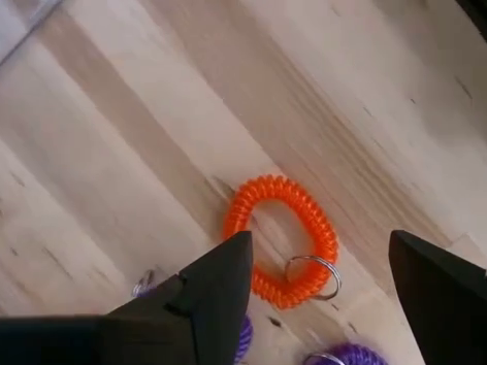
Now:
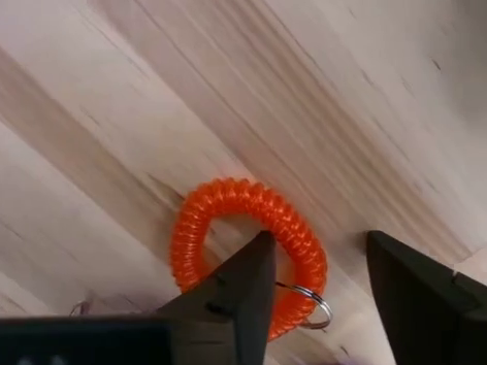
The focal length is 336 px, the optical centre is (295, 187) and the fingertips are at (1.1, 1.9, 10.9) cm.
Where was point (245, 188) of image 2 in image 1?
[279, 182]
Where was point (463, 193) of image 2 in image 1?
[441, 193]
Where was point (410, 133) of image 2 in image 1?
[399, 149]
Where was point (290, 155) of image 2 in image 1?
[313, 162]
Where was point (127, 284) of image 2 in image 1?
[186, 259]
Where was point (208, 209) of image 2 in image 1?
[252, 200]
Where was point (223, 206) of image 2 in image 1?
[263, 197]
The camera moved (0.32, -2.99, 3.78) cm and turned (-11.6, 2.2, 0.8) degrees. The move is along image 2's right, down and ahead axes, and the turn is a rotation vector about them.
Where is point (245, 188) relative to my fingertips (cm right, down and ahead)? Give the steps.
Match in image 1: (279, 182)
Lens distortion: small
Corrected for the turn = (279, 182) rotated by (11.6, -2.2, -0.8) degrees = (265, 113)
Shift in y = 113 - 188 = -75 px
Pixels from centre = 113 - 187 = -74 px
Depth = (focal length × move down - pixels from centre × move ahead) / shift = (336 × (-2.99) - (-74) × 3.78) / (-75) = (-1004.64 - (-279.72)) / (-75) = -724.92 / (-75) = 9.7 cm
Right of the camera = (x - centre x) × depth / focal length = (245 - 295) × 9.7 / 336 = -1.4 cm
Down from the camera = (y - centre y) × depth / focal length = (188 - 187) × 9.7 / 336 = 0.0 cm
Offset = (right, down, depth) - fingertips = (-1.4, 0.0, 9.7) - (1.1, 1.9, 10.9) = (-2.5, -1.9, -1.2) cm
If I closed now, would that point be between the fingertips? no
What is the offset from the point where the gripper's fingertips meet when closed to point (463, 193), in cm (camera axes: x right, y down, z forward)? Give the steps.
Match in image 1: (441, 193)
Lens distortion: small
Corrected for the turn = (441, 193) rotated by (11.6, -2.2, -0.8) degrees = (428, 123)
Shift in y = 123 - 193 = -70 px
Pixels from centre = 123 - 187 = -64 px
Depth = (focal length × move down - pixels from centre × move ahead) / shift = (336 × (-2.99) - (-64) × 3.78) / (-70) = (-1004.64 - (-241.92)) / (-70) = -762.72 / (-70) = 10.9 cm
Right of the camera = (x - centre x) × depth / focal length = (463 - 295) × 10.9 / 336 = 5.5 cm
Down from the camera = (y - centre y) × depth / focal length = (193 - 187) × 10.9 / 336 = 0.2 cm
Offset = (right, down, depth) - fingertips = (5.5, 0.2, 10.9) - (1.1, 1.9, 10.9) = (4.4, -1.7, 0.0) cm
If I closed now, would that point be between the fingertips? maybe
